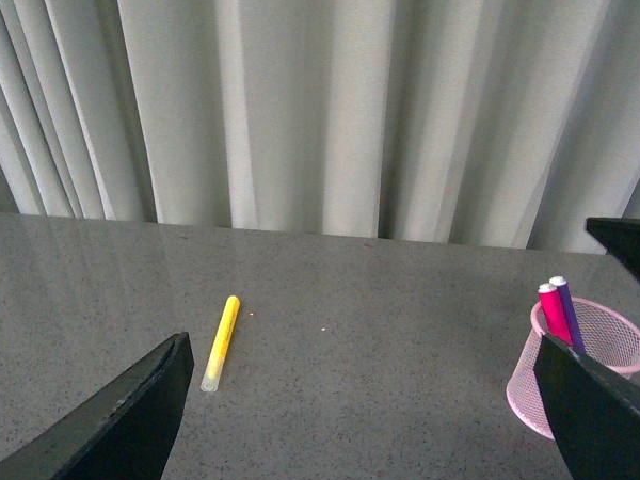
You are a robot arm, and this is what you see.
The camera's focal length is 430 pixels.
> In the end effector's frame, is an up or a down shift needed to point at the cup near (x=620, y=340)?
Down
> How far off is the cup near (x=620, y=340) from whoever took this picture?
35.9 cm
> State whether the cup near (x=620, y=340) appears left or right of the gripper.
Right
